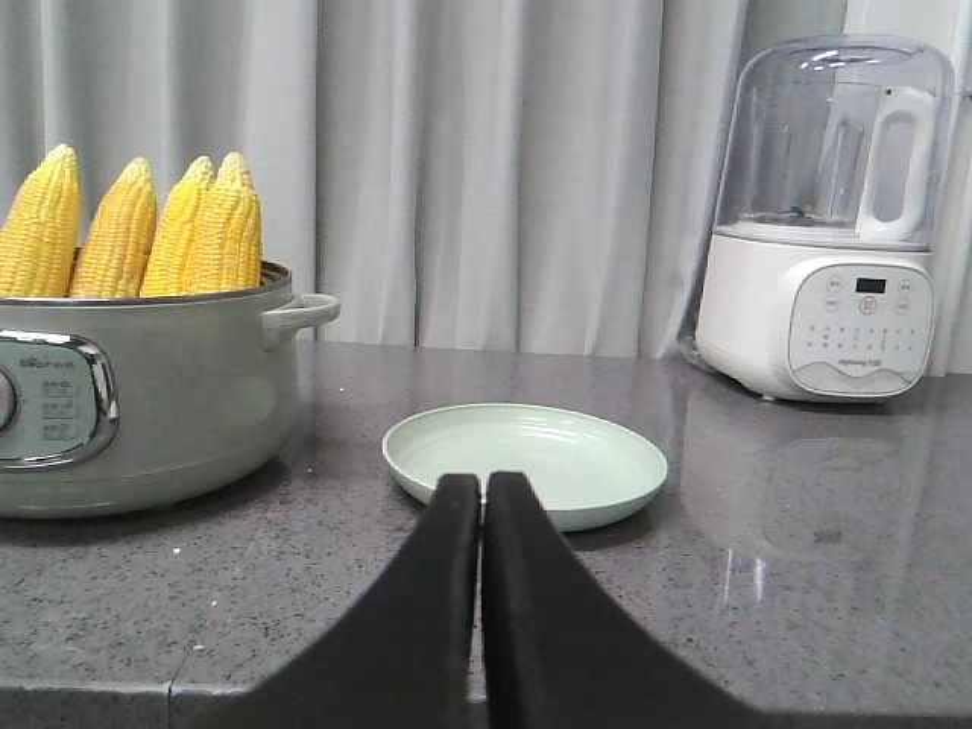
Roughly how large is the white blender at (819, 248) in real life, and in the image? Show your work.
Actual size ~ 36.2 cm
Endpoints: (808, 400), (836, 37)
Apparent size = sqrt((836 - 808)**2 + (400 - 37)**2) = 364 px
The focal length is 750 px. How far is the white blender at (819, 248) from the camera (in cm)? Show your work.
Distance = focal length * actual size / apparent size = 750 * 36.2 / 364 = 74.6 cm
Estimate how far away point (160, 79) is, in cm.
84.8
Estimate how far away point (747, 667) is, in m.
0.35
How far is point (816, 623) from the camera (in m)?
0.39
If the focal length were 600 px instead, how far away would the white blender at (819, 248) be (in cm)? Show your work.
Distance = focal length * actual size / apparent size = 600 * 36.2 / 364 = 59.7 cm
